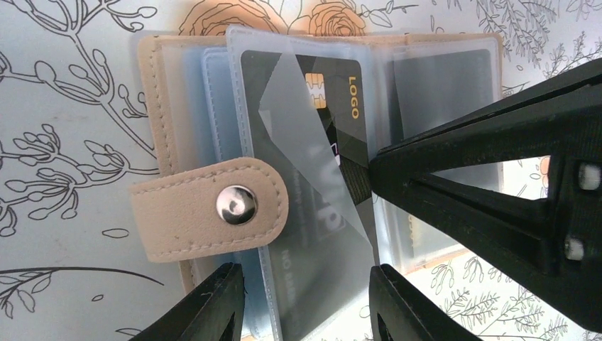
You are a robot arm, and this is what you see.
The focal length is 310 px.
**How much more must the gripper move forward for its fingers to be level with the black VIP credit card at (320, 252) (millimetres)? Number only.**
10

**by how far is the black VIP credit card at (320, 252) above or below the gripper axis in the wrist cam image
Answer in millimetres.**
3 up

